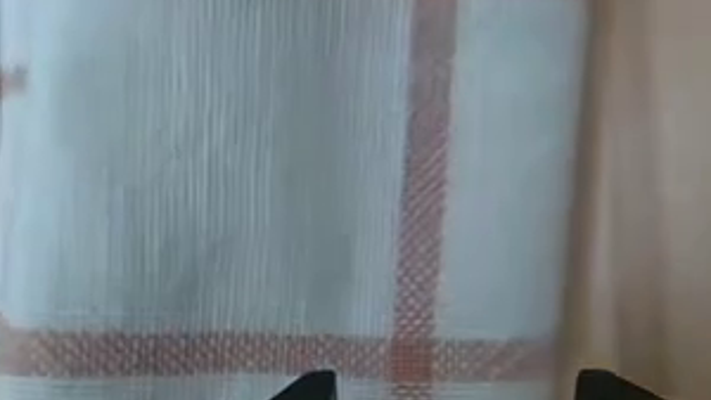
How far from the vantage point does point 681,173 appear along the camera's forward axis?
0.117 metres

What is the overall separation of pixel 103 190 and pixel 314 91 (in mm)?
38

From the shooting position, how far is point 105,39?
0.426ft

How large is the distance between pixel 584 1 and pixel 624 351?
0.056 metres

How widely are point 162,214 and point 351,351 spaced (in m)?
0.038

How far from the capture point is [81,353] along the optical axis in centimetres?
12.5

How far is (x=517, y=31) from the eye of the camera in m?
0.125

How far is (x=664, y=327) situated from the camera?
0.117 m

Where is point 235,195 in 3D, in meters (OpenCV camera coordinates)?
(-0.019, -0.001, 0.127)

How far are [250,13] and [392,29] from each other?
0.076ft

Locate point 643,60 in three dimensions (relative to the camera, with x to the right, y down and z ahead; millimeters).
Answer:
(45, -22, 121)

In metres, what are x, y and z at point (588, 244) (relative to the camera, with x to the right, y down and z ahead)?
(0.038, 0.007, 0.124)

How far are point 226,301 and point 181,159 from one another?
0.024m

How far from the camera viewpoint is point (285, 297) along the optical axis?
126mm

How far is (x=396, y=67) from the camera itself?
12.9 centimetres

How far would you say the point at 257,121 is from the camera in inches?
5.03

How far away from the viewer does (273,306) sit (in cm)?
12.6
